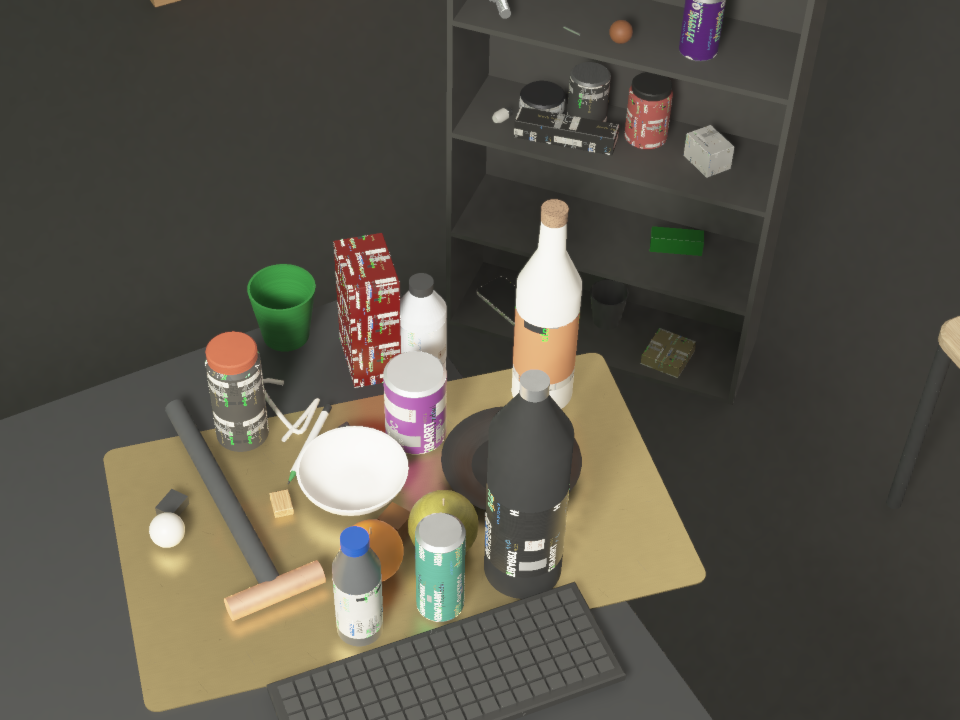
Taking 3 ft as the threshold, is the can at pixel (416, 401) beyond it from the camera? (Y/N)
Y
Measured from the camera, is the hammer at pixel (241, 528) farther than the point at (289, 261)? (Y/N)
N
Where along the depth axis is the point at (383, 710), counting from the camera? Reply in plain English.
I'd say 5.3 ft.
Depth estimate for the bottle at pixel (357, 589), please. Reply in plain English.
I'd say 5.3 ft.
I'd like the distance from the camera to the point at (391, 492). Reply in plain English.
About 6.0 ft from the camera.
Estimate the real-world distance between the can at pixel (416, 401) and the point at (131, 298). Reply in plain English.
About 5.3 ft.
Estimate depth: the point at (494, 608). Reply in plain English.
The depth is 5.6 ft.
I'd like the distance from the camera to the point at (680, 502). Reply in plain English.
It's about 9.6 ft away.
